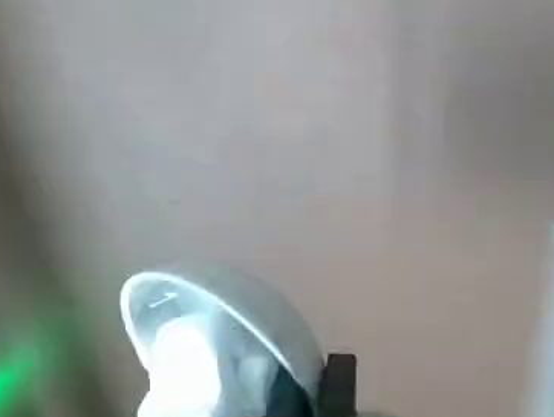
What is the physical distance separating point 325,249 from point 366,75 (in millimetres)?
133

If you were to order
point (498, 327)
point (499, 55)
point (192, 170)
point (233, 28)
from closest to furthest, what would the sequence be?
point (499, 55) < point (233, 28) < point (498, 327) < point (192, 170)

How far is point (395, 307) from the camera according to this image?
411mm

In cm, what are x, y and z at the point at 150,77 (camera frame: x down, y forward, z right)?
(-8.7, 40.1, -8.2)

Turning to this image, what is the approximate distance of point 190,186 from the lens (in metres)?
0.438

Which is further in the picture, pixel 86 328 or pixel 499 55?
pixel 86 328

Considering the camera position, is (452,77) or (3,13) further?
(3,13)

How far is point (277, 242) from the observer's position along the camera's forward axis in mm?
429

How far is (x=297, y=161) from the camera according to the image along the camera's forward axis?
382 millimetres

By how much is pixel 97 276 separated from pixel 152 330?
1.288ft

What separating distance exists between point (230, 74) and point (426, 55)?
0.412 feet

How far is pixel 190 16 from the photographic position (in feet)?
1.186

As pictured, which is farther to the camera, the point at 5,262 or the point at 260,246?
the point at 5,262

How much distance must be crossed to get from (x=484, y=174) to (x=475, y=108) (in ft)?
0.133

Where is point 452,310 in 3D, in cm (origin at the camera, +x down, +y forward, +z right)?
(6.8, 38.9, 11.7)

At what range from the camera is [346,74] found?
33.4 centimetres

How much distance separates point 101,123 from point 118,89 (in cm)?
3.7

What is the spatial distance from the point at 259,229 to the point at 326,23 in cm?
16.3

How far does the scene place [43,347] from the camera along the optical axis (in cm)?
66.1

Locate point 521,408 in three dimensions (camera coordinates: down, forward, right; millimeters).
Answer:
(142, 409, 173)

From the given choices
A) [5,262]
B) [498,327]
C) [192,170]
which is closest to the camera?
[498,327]

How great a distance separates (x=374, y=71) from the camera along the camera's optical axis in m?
0.325

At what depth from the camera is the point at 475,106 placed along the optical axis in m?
0.308
